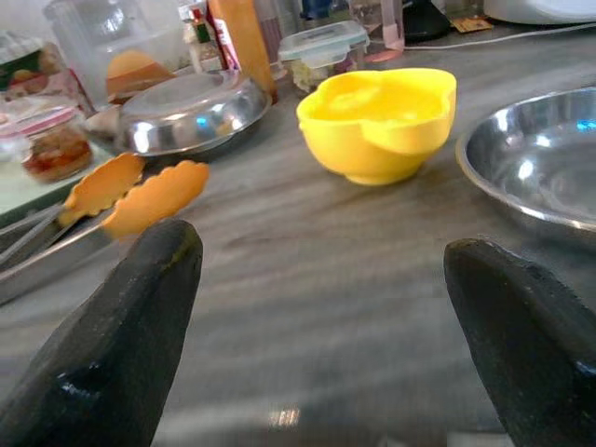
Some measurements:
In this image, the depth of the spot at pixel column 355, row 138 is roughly 23.0 centimetres.
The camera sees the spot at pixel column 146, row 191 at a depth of 26.7 centimetres.
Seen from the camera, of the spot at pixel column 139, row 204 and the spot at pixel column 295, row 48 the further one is the spot at pixel column 295, row 48.
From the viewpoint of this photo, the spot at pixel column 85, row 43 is 68.7 centimetres away.
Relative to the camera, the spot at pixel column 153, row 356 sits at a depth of 6.8 centimetres.
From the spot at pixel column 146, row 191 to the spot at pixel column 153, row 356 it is 22.0 centimetres.
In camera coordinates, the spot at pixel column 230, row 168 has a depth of 33.3 centimetres.
